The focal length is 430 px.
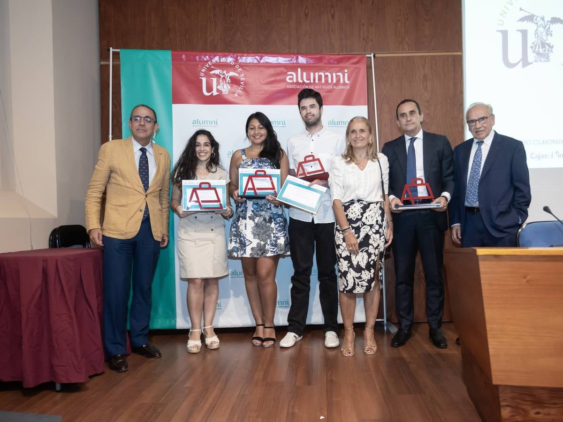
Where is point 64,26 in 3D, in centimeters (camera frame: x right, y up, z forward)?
(-175, 149, 350)

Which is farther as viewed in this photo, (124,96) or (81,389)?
(124,96)

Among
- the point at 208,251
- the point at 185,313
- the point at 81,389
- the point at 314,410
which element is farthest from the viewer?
the point at 185,313

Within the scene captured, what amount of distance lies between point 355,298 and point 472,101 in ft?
6.96

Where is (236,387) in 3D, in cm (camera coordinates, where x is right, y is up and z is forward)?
(-25, -100, 244)

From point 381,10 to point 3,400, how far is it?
164 inches

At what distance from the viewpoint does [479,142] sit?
310 cm

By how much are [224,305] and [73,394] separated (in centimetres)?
149

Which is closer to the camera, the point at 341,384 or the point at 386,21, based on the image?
the point at 341,384

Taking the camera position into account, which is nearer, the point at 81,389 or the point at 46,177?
the point at 81,389

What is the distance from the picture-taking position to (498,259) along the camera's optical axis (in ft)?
5.06

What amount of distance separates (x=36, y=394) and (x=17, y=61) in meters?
2.39

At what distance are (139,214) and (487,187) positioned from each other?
2.44 m

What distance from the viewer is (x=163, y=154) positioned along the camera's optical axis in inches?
129

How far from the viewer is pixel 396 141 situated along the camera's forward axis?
3319 millimetres

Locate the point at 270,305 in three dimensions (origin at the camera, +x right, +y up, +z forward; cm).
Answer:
(-8, -73, 327)

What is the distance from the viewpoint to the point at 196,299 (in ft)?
10.6

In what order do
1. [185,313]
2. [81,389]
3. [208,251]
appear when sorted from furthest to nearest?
[185,313], [208,251], [81,389]

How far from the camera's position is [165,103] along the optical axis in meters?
3.76

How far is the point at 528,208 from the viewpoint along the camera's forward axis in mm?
3776

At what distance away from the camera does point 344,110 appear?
3.80m

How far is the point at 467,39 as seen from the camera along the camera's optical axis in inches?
150

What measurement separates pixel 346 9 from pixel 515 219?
249 centimetres
